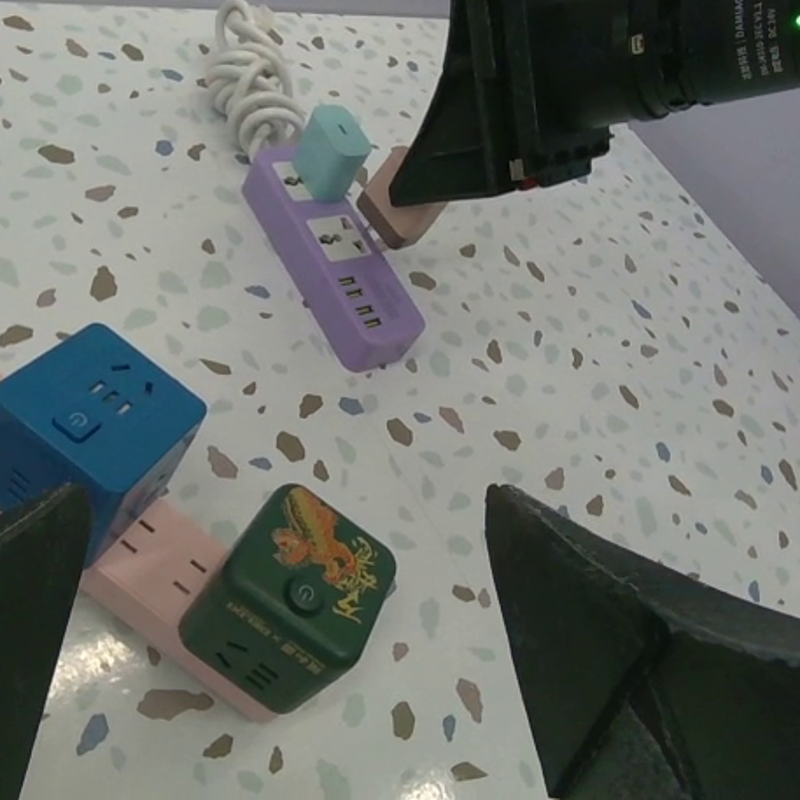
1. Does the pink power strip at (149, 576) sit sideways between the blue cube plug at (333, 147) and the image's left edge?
yes
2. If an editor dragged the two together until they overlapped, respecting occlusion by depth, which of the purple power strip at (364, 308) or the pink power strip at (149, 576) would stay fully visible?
the pink power strip
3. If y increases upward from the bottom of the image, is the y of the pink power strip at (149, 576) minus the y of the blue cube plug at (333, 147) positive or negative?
negative
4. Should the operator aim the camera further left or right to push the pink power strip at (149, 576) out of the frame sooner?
right
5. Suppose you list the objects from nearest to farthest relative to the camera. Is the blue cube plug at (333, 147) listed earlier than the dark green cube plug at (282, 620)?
no
